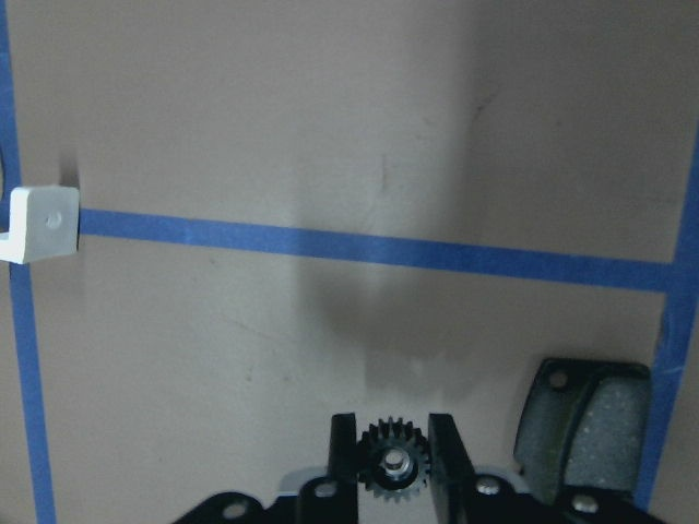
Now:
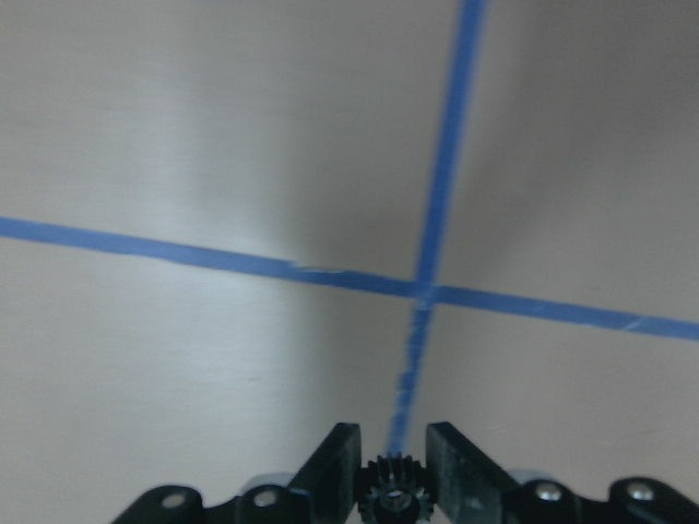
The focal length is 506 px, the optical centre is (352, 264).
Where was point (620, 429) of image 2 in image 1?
out of view
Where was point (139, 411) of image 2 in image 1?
out of view
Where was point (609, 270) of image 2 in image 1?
out of view
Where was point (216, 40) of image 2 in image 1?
out of view
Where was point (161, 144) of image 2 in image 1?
out of view
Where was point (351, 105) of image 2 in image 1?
out of view
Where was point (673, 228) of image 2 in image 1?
out of view
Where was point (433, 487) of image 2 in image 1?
on the gripper
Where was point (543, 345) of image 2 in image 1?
out of view
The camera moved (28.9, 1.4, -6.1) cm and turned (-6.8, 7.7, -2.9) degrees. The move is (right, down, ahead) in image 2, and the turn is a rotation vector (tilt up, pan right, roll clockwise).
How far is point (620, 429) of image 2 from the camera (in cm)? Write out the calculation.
In image 1: out of view, so can't triangulate
Estimated depth ~ 27.1 cm
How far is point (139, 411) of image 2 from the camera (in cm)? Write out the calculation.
In image 1: out of view, so can't triangulate
Estimated depth ~ 27.6 cm
